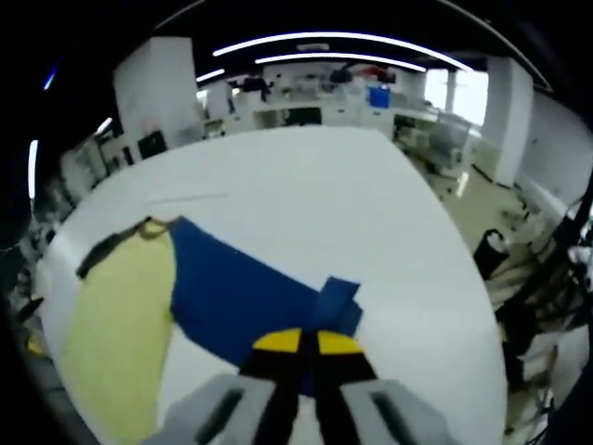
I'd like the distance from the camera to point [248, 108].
Close to 73.6 inches.

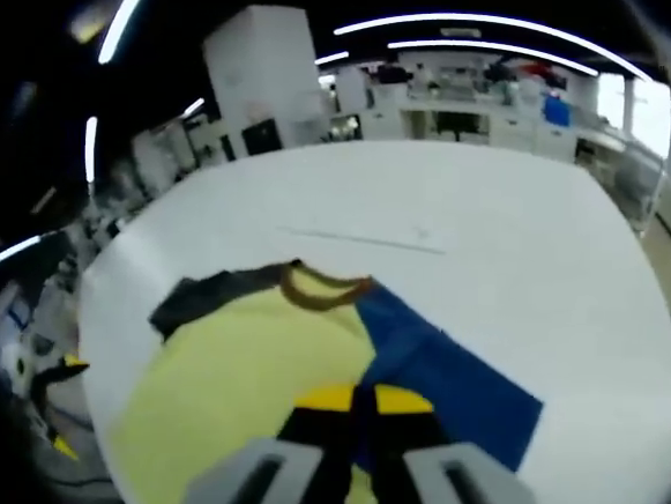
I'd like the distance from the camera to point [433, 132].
Close to 105.3 inches.

